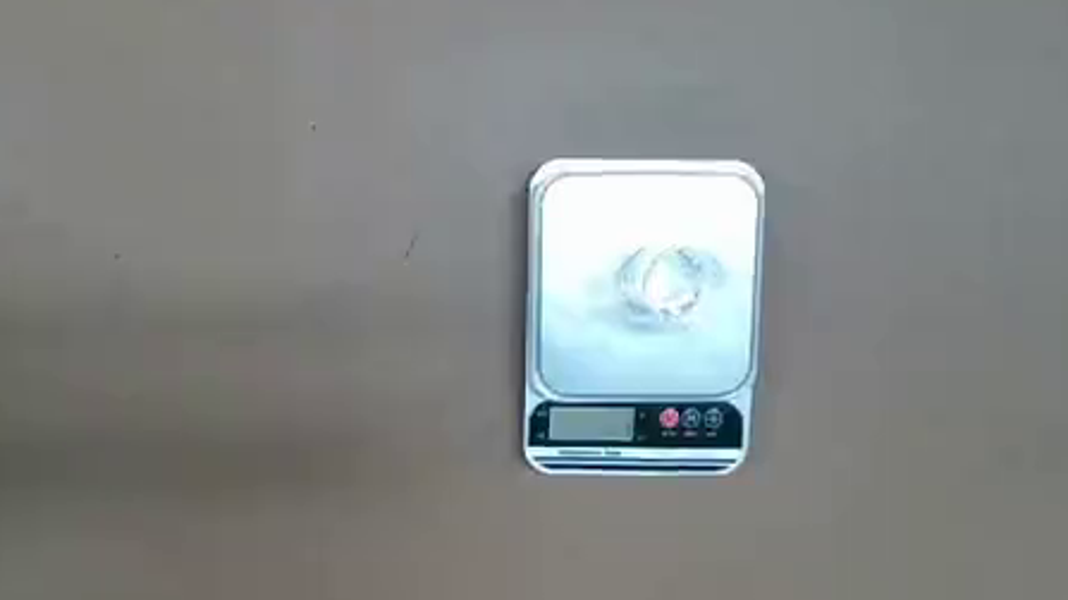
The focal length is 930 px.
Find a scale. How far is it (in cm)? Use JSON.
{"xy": [641, 247], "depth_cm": 57.1}
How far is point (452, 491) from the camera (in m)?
0.629
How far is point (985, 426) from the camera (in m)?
0.616
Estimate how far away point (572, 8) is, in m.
0.584
